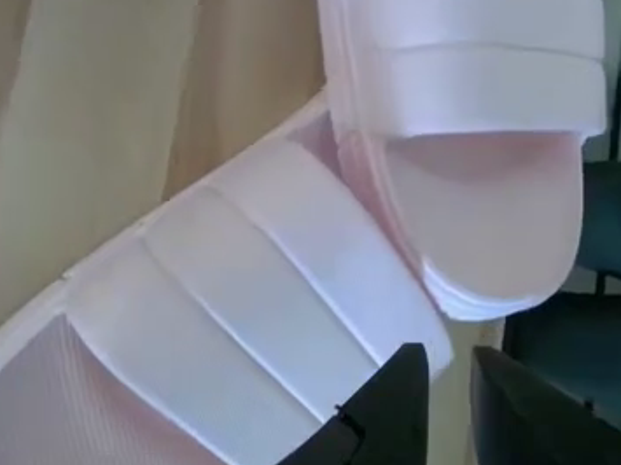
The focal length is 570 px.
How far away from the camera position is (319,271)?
0.504 feet

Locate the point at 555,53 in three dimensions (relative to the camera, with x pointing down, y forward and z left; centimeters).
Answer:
(-5.7, 17.2, -7.7)

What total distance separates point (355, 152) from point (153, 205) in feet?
0.22

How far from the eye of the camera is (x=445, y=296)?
16.9cm

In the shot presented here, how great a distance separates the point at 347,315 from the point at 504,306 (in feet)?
0.19

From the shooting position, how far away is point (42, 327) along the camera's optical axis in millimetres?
148

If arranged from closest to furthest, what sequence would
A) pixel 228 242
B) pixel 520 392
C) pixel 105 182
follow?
pixel 520 392
pixel 228 242
pixel 105 182

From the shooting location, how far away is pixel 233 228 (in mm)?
151

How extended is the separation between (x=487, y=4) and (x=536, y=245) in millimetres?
81

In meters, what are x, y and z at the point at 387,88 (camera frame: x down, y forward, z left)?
(-0.041, 0.164, -0.022)

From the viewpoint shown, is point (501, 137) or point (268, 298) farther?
point (501, 137)

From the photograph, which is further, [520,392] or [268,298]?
[268,298]

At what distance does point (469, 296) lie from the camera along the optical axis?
0.17 m

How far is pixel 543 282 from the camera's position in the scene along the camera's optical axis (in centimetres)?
19.0

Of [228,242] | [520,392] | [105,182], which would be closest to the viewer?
[520,392]

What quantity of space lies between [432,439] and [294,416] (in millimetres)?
136

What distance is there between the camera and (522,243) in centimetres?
18.7

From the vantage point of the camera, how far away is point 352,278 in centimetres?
15.6

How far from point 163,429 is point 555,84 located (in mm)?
154

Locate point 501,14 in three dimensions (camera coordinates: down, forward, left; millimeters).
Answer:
(-64, 164, -56)

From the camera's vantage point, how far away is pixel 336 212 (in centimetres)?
15.6

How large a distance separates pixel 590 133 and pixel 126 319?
0.16 meters

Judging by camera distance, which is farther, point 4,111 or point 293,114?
point 293,114
